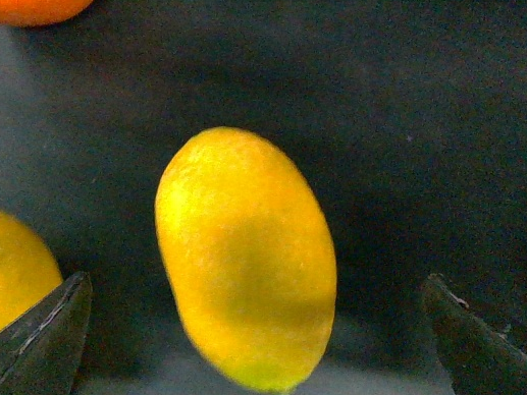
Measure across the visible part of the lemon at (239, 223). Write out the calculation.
True size ≈ 8.5 cm
Endpoints: (211, 128), (289, 392)
Size in pixels = √((289 - 211)² + (392 - 128)²) = 275 px
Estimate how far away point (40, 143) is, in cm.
17.7
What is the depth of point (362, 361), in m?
0.146
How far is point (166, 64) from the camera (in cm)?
18.4
